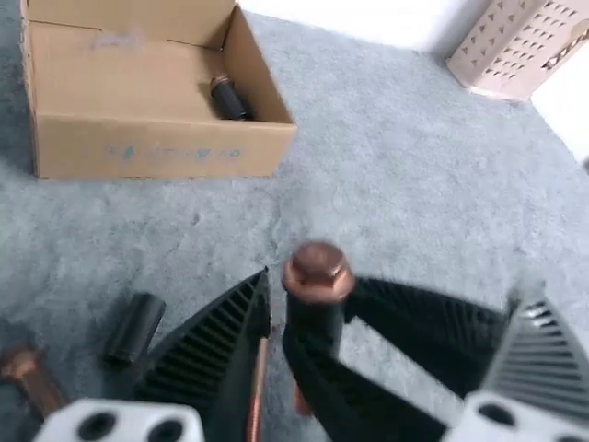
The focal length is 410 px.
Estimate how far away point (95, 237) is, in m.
0.229
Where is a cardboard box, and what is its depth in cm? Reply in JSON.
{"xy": [157, 148], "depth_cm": 24.5}
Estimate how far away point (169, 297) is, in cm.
22.7
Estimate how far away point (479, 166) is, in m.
0.453
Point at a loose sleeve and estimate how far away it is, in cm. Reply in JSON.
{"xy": [133, 326], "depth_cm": 19.9}
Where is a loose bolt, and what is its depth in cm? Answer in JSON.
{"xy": [23, 376], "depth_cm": 17.4}
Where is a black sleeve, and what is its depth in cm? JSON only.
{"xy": [315, 318], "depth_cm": 11.2}
